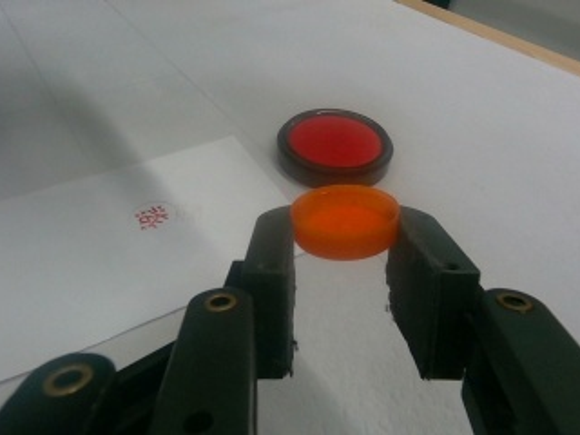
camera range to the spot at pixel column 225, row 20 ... 0.394 m
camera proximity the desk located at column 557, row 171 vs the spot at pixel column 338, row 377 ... the spot at pixel column 338, row 377
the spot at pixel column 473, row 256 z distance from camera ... 0.188 m
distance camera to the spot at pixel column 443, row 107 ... 0.290 m
